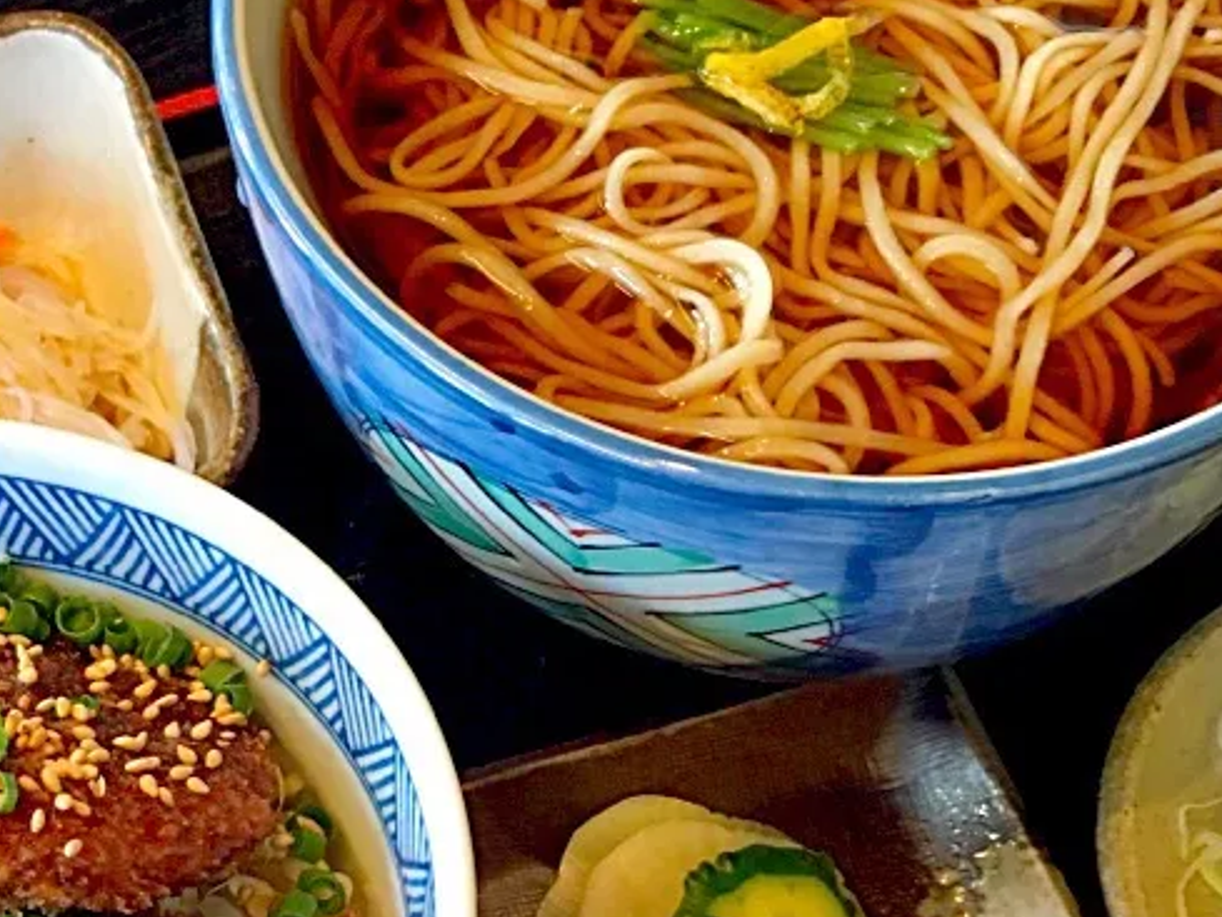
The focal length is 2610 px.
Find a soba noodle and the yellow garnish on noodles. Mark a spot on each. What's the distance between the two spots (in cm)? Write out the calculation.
Soba noodle: pixel (803, 246), depth ≈ 40.6 cm
Yellow garnish on noodles: pixel (778, 61), depth ≈ 40.7 cm
Difference across the image ≈ 2.9 cm
Depth difference = 40.7 − 40.6 = 0.1 cm
Straight-line distance = √(difference across the image² + depth difference²) = √(2.9² + 0.1²) = 2.9 cm
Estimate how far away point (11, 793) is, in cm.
35.8
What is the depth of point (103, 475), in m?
0.38
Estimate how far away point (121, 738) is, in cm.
37.2
